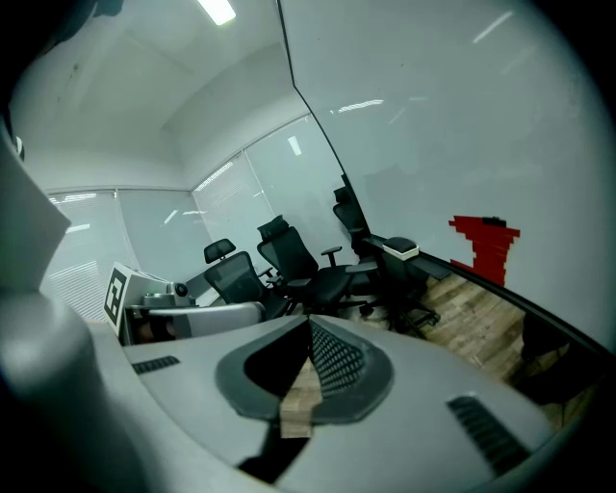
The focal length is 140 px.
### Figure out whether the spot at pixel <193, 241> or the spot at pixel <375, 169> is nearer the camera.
spot at pixel <375, 169>

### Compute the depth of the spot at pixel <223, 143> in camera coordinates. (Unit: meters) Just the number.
1.41

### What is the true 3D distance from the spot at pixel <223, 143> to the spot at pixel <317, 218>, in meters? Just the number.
1.47

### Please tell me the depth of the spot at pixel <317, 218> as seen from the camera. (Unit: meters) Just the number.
1.56

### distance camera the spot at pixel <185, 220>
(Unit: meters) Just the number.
1.40

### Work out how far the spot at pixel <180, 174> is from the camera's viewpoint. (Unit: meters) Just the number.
1.44

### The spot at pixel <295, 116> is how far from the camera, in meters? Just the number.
1.32

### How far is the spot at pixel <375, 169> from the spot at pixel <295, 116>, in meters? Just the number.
1.61

